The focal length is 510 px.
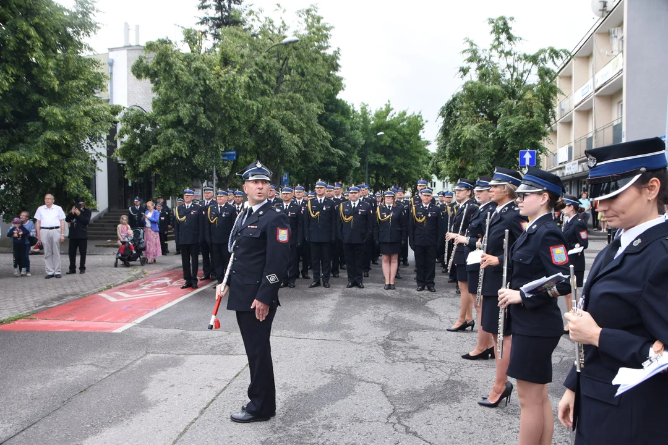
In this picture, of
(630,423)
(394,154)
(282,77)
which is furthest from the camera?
(394,154)

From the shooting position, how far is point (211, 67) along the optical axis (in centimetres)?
1638

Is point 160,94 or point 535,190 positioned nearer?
point 535,190

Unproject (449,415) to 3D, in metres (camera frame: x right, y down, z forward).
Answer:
(0.99, 1.66, 4.38)

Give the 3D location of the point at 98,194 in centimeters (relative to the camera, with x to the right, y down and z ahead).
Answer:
(-1201, -144, 2603)

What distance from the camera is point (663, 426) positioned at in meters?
1.90

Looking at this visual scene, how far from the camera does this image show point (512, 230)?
4621mm

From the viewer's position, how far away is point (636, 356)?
1.86m

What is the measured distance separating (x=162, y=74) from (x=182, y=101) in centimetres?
101

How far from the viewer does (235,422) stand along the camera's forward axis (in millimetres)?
4227

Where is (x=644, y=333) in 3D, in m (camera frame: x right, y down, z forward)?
(1.17, 0.42, 1.92)

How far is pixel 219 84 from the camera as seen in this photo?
15.9 meters

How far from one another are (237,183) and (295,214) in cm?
1500

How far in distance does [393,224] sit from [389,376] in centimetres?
599

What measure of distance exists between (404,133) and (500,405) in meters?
52.4

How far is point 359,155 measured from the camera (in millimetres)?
52344

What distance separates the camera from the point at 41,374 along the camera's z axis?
544cm

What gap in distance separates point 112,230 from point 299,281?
1546 centimetres

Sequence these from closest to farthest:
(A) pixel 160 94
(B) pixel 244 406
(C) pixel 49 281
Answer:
(B) pixel 244 406 < (C) pixel 49 281 < (A) pixel 160 94

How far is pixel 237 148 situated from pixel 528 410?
55.8 feet

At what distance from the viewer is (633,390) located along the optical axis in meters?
1.95

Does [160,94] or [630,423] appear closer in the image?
[630,423]

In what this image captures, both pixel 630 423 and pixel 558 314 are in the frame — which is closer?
pixel 630 423
